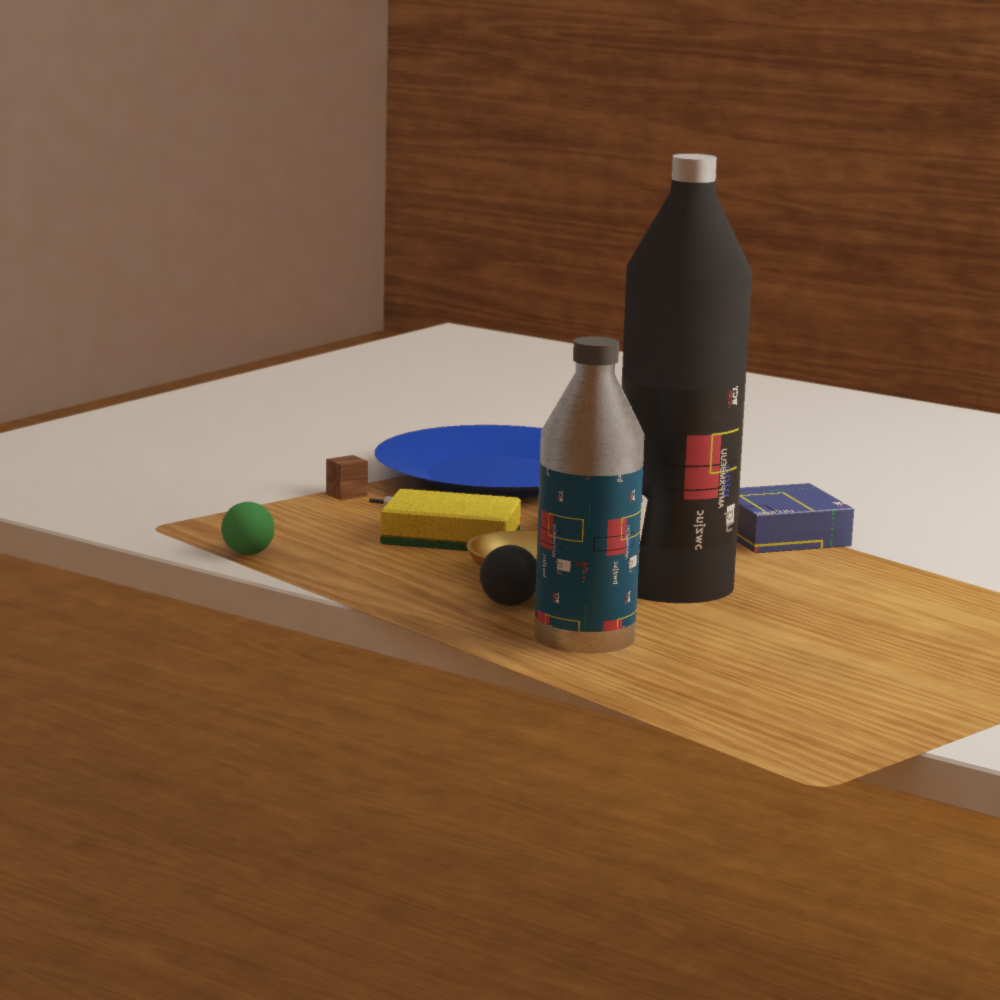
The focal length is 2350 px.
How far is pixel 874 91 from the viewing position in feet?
16.200

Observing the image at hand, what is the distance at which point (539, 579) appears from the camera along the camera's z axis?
5.148 ft

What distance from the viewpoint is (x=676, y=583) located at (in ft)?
5.462

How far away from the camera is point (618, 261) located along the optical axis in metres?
5.383

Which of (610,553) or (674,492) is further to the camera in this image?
(674,492)

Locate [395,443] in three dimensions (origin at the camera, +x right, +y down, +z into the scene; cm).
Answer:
(-9.0, -4.9, 201.7)

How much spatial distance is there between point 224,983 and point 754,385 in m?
0.836

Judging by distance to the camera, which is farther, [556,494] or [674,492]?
[674,492]

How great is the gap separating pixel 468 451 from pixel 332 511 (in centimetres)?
20.8

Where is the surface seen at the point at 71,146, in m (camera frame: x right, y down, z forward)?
(-0.878, -0.724, 4.813)

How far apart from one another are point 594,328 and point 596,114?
0.493 meters

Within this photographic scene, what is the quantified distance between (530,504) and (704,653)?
374 mm

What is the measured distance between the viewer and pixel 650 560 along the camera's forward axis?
166.5cm

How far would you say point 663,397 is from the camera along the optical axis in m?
1.632

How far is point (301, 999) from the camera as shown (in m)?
2.441

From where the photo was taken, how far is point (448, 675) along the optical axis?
134.11 inches

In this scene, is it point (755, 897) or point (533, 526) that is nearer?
point (533, 526)

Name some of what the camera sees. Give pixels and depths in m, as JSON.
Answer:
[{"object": "block", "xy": [346, 477], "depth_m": 1.903}]
